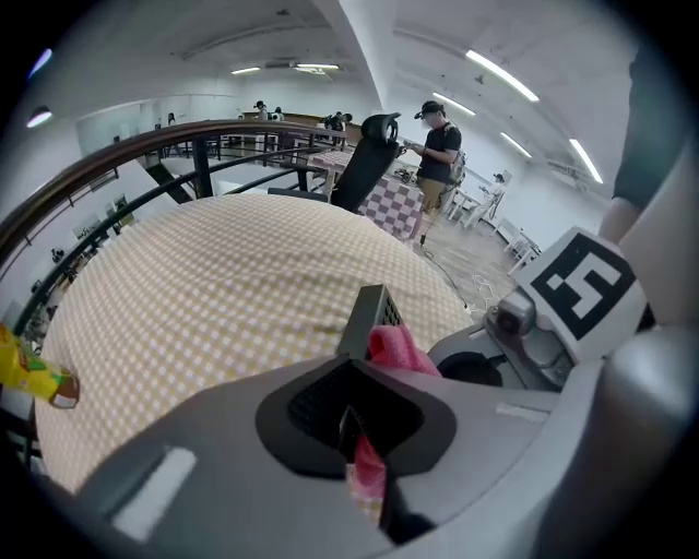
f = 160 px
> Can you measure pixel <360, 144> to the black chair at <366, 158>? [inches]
about 6.8 in
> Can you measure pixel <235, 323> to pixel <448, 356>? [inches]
about 11.0 in
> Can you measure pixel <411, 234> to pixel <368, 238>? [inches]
about 48.1 in
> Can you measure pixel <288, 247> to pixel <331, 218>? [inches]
about 7.6 in
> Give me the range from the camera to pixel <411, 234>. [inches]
about 59.9 in
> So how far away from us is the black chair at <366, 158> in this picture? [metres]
about 0.803 m
